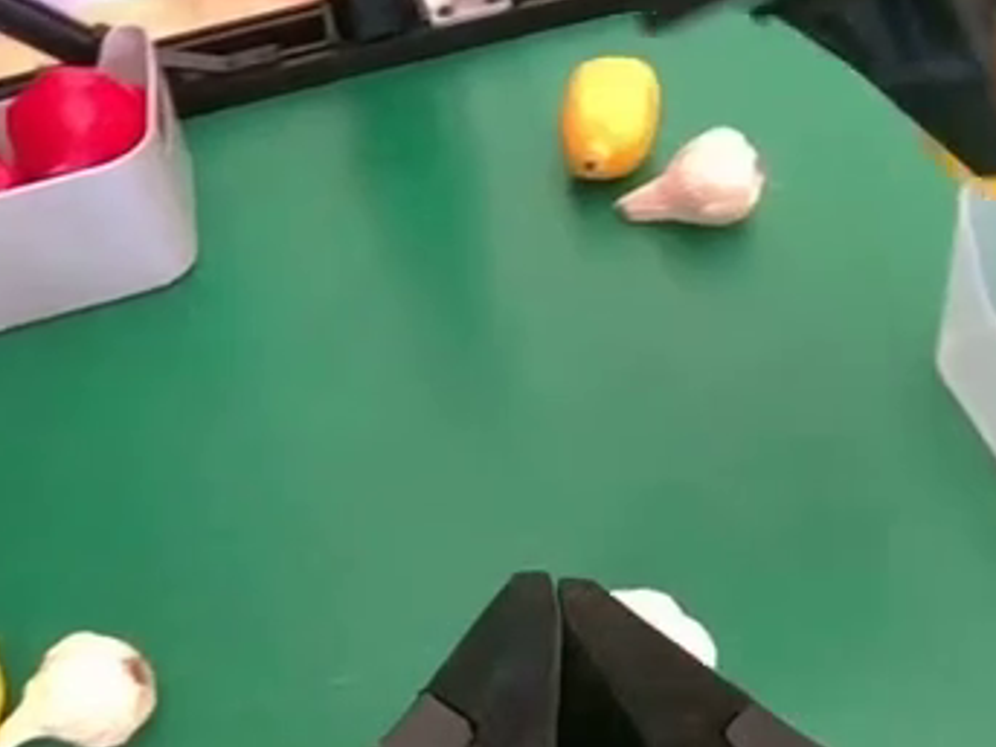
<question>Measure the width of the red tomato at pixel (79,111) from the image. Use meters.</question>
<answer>0.045</answer>
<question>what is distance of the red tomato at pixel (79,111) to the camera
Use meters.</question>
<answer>0.436</answer>
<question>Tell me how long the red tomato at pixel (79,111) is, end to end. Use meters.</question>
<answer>0.065</answer>
